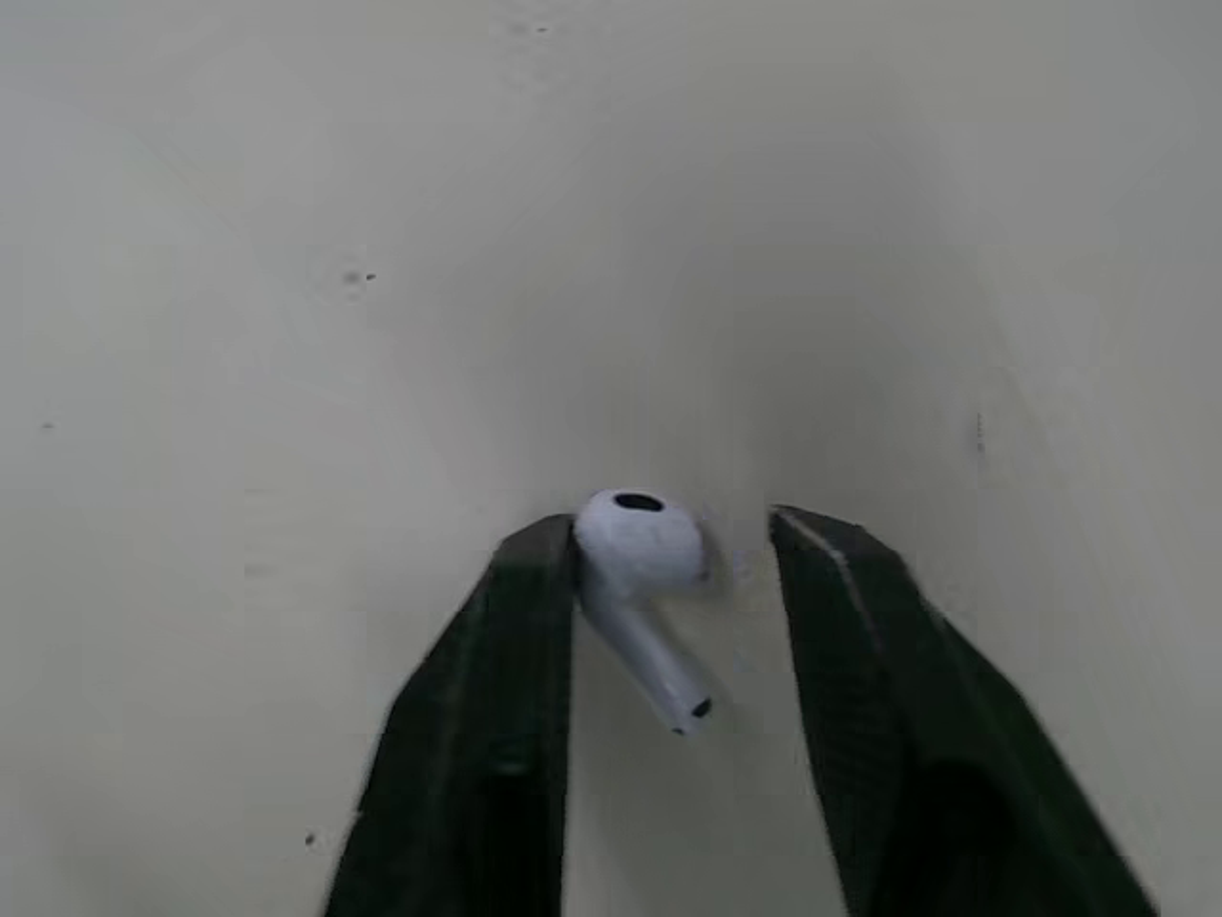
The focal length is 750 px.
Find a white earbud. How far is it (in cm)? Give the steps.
Pixel: (642, 545)
Endpoints: (640, 492), (645, 693)
Size in the image = √((645 − 640)² + (693 − 492)²) = 201 px
Real size ≈ 2.6 cm
Distance = focal length × real size / size in the image = 750 × 2.6 / 201 = 9.7 cm
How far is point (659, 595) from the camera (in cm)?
9.7
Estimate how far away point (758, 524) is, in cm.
10.1
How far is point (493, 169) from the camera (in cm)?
10.0
